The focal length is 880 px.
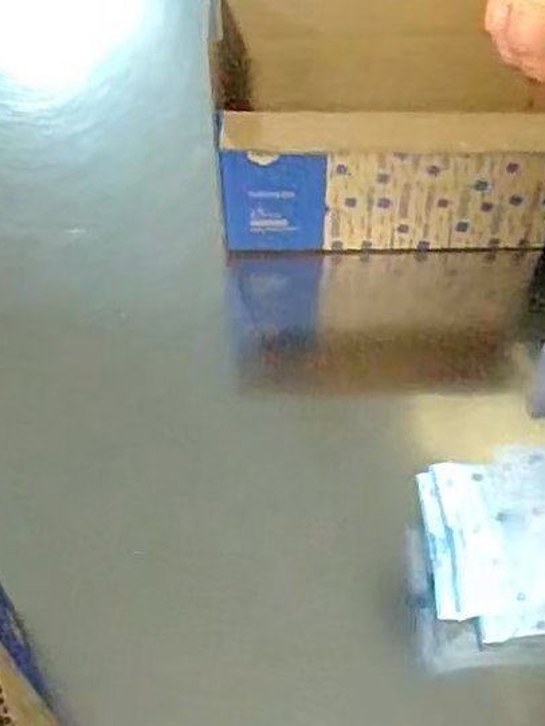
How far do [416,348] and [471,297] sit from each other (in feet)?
0.21

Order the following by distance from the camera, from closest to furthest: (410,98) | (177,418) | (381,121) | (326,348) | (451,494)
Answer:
(451,494), (381,121), (410,98), (326,348), (177,418)

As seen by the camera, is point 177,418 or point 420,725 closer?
point 420,725

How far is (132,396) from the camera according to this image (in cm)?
122.5

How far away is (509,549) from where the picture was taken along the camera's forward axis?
461 mm

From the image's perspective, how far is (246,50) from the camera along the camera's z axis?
2.121 feet

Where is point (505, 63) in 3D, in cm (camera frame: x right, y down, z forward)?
(16.5, -21.2, 63.5)

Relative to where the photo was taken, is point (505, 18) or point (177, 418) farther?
point (177, 418)

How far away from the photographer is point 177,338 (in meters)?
1.25

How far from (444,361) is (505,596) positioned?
0.32m

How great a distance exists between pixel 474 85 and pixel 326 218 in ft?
0.47

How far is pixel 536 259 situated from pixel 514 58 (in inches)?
6.00

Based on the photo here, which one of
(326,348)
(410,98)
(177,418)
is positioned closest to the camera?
(410,98)

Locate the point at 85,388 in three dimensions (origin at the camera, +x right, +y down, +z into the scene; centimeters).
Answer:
(-25.9, 3.6, 120.8)

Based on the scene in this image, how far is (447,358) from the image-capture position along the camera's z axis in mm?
743

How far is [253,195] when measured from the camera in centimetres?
63.6

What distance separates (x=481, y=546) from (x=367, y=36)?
0.38 m

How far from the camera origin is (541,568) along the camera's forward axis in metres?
0.45

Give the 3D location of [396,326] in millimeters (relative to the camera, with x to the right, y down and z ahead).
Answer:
(102, -29, 725)

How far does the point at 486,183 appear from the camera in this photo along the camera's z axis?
628 mm

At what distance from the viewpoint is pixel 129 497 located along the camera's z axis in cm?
123.2

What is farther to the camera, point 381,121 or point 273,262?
point 273,262

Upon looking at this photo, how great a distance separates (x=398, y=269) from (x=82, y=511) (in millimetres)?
700
